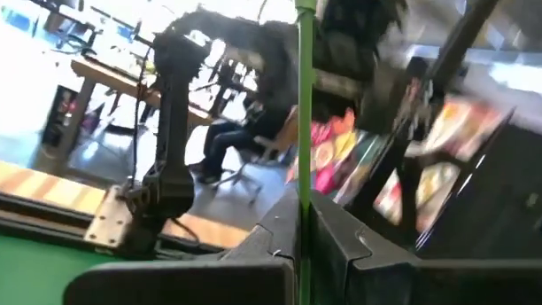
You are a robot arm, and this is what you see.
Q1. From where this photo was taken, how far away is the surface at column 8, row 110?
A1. 2316 millimetres.

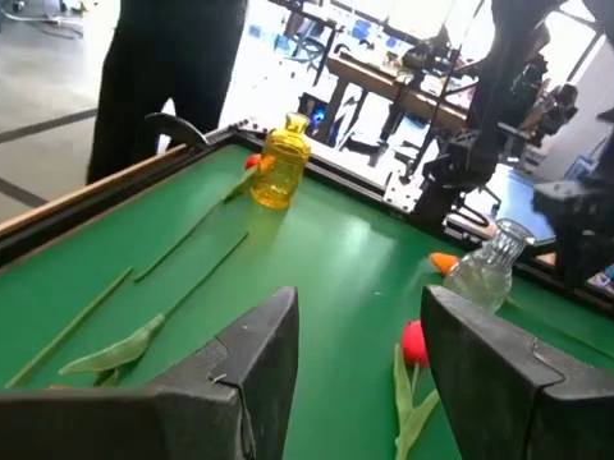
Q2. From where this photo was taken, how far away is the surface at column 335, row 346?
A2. 408 millimetres.

